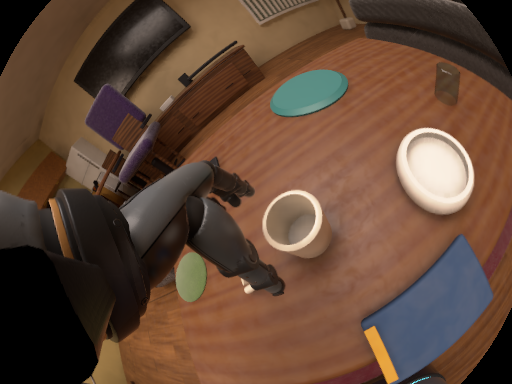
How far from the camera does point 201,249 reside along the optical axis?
3.34 inches

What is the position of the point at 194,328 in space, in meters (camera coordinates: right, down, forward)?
(-0.162, 0.359, 0.323)

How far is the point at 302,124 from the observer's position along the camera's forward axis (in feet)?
1.478

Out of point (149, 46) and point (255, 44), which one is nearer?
point (149, 46)

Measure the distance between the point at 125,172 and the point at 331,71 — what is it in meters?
1.801

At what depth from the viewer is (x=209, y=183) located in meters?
0.112

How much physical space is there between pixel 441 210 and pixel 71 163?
159.84 inches

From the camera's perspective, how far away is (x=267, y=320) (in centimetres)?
25.6

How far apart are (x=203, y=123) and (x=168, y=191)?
7.525 feet

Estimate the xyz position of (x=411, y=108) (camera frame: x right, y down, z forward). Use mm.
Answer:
(396, -212, 262)

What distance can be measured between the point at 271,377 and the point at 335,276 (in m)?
0.242

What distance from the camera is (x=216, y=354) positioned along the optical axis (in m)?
0.257

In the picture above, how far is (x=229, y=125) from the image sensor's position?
0.708 metres

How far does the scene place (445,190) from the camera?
6.23 inches

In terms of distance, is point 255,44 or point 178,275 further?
point 255,44

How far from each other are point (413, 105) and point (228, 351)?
741 millimetres

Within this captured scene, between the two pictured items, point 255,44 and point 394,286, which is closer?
point 394,286

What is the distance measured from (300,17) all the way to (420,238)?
11.756ft

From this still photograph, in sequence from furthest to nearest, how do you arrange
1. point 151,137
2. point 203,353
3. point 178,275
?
point 151,137, point 178,275, point 203,353

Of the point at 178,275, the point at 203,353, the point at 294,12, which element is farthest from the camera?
the point at 294,12

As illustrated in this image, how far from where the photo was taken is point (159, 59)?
1.738m

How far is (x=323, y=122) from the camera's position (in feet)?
1.342

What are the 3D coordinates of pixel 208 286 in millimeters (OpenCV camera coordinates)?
(-119, 237, 368)
